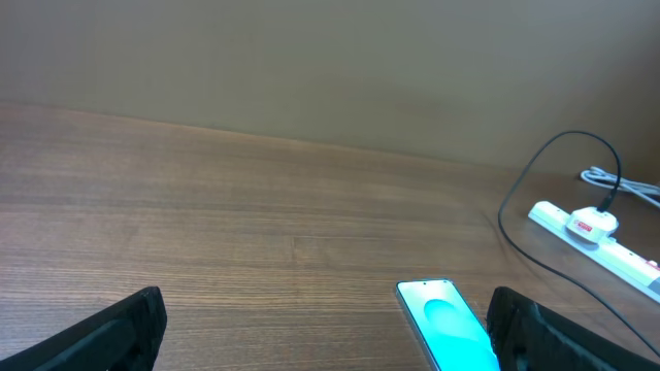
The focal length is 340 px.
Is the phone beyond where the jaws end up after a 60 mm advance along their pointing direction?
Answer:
yep
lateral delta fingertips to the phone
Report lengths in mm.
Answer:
111 mm to the right
